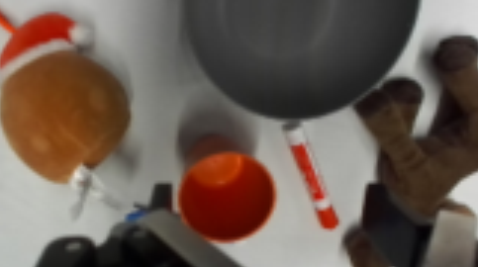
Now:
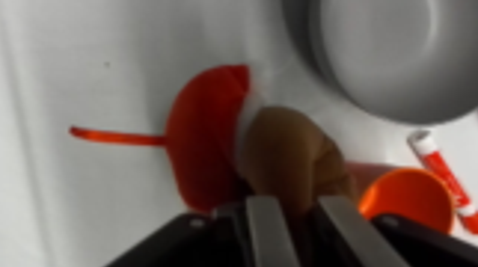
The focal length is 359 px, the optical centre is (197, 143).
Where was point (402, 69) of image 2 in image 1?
[291, 59]
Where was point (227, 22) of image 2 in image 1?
out of view
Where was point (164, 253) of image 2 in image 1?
on the gripper
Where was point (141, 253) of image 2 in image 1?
on the gripper
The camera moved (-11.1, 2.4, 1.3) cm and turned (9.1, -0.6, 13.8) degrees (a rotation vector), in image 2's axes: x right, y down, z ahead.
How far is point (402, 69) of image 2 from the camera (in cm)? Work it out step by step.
Match in image 1: (291, 59)
Lens distortion: small
Without the rotation = (291, 59) rotated by (-9.1, 0.6, -13.8) degrees = (277, 97)
Shift in x = 277 − 402 = -125 px
Pixels from centre = 277 − 197 = 80 px
Depth = (focal length × move right − pixels from centre × move ahead) / shift = (359 × (-11.1) − 80 × 1.3) / (-125) = (-3984.9 − 104) / (-125) = -4088.9 / (-125) = 32.7 cm
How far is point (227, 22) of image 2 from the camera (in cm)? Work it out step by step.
Match in image 1: out of view, so can't triangulate
Estimated depth ≈ 30.6 cm
